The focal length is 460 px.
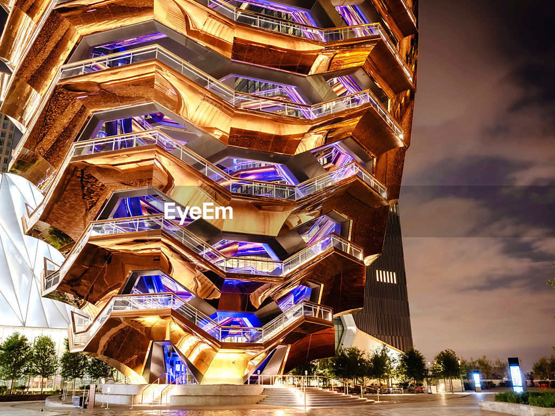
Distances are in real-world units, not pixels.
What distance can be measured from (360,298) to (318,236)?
20.7ft

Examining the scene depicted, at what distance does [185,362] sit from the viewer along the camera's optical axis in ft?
99.0

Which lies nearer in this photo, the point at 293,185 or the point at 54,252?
the point at 293,185

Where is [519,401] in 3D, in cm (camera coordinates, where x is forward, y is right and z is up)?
(2249, 1146, -916)

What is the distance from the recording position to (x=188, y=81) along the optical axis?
94.4ft

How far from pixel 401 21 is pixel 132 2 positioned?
2257 centimetres

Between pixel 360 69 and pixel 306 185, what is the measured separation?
10.6m

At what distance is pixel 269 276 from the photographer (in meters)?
31.1

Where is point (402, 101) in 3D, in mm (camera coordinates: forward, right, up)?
(40979, 10836, 9316)

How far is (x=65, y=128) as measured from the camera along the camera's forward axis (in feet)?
104

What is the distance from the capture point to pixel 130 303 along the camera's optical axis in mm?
27387

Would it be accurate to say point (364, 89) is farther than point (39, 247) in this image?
No

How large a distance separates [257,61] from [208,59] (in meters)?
3.59

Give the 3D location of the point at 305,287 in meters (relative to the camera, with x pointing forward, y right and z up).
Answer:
(36.32, 2.20, -6.26)

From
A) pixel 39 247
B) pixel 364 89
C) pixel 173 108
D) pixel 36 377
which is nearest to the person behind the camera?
pixel 173 108

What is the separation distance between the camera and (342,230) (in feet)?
125

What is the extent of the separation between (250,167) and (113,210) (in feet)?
37.1

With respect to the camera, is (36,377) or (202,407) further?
(36,377)

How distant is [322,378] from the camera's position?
187ft

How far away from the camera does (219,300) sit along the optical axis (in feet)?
106

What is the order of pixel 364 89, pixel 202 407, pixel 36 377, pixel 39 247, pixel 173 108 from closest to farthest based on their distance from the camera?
pixel 202 407 → pixel 173 108 → pixel 364 89 → pixel 36 377 → pixel 39 247

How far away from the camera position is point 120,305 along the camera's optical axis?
27381 millimetres

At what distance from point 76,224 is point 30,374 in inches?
880
